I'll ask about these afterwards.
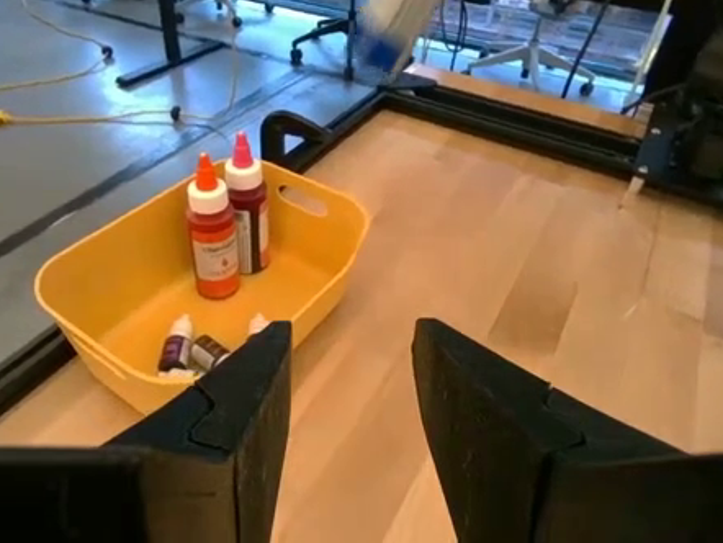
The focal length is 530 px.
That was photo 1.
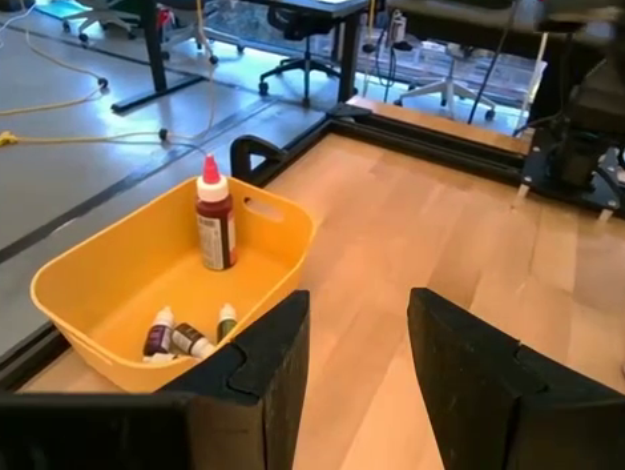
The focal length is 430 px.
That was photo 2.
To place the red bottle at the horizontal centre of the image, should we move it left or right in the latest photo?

Right.

